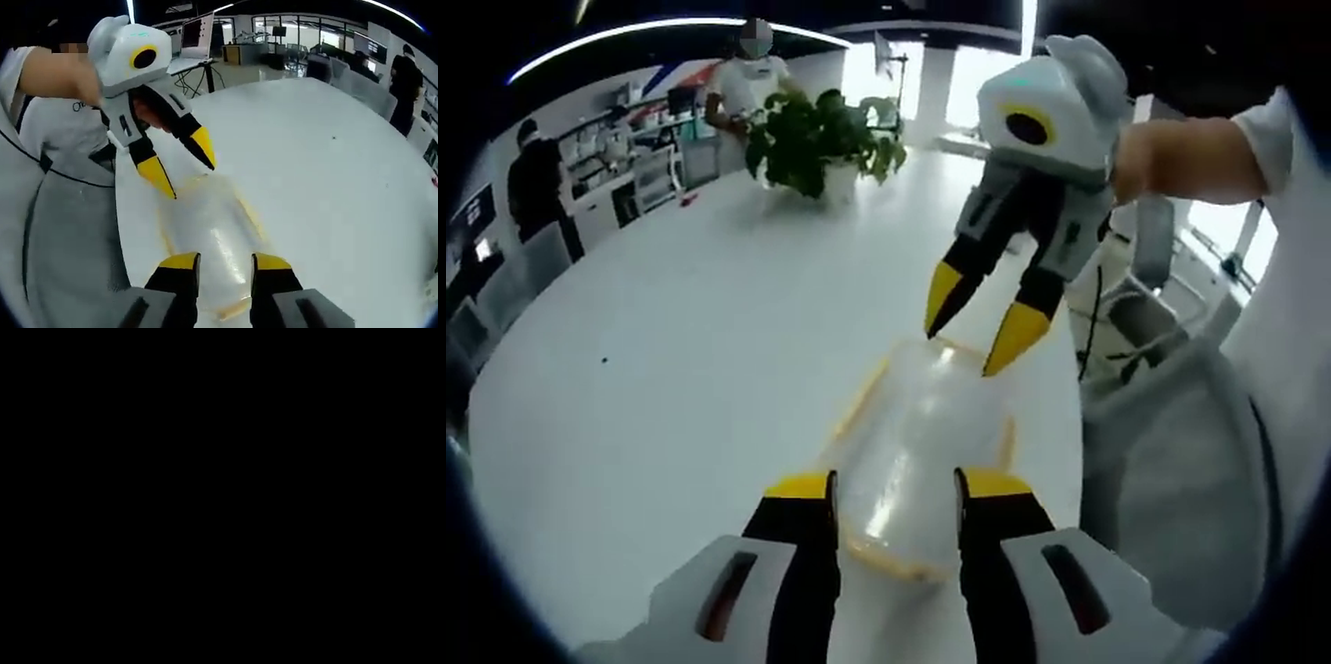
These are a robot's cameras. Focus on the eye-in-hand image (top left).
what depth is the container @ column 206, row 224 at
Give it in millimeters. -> 254 mm
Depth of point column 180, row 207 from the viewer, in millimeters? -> 282 mm
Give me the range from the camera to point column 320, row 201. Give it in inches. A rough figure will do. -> 10 in
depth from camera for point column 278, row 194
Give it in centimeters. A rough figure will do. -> 28 cm
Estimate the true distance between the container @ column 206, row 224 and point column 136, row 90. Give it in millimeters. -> 228 mm
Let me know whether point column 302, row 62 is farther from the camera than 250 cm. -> yes
